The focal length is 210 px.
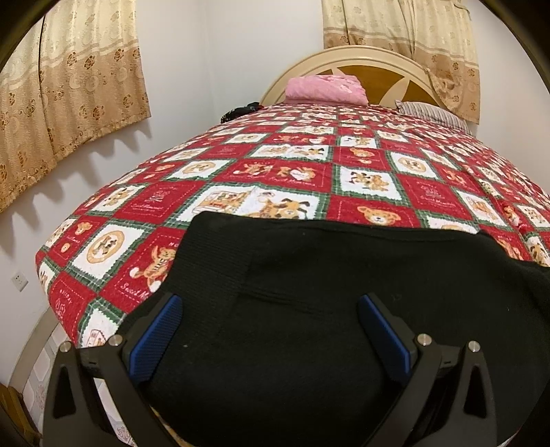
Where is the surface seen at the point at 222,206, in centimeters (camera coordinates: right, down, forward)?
(-4.8, -3.0, 21.3)

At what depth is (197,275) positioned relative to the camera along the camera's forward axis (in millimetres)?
119

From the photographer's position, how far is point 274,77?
146.2cm

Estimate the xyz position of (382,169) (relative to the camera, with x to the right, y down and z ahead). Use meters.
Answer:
(0.166, -0.095, 0.263)

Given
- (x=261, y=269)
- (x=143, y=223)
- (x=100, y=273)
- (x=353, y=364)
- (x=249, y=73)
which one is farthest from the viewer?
(x=249, y=73)

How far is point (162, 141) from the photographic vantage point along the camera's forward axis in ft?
4.267

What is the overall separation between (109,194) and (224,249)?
0.313 meters

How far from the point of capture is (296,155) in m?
0.322

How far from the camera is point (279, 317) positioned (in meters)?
0.101

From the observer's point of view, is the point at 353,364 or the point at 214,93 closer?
the point at 353,364

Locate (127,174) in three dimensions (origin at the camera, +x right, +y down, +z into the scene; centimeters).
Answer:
(-33.3, -14.1, 40.0)

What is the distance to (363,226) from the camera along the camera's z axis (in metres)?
0.135

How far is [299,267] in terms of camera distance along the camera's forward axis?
0.389 feet

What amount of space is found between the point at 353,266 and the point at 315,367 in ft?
0.206

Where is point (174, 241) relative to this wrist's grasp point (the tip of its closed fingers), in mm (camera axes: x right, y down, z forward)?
(-84, -29, 45)

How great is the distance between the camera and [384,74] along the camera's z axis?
1.110 m

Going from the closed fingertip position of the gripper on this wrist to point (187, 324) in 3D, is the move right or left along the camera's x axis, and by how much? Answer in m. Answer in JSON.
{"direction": "left", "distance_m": 0.043}

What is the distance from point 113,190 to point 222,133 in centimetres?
34.4

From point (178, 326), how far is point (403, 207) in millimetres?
221

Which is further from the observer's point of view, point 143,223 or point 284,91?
point 284,91

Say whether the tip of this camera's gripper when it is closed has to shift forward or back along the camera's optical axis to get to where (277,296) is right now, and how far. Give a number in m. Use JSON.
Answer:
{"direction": "back", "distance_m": 0.022}

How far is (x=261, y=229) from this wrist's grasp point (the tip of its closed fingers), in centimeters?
3.8

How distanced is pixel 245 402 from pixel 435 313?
0.112 m

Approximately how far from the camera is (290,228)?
133 mm

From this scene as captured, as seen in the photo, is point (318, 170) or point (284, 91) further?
point (284, 91)

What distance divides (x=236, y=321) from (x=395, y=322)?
0.076 metres

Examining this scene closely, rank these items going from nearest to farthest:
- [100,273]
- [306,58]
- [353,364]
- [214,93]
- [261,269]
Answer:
[353,364], [261,269], [100,273], [306,58], [214,93]
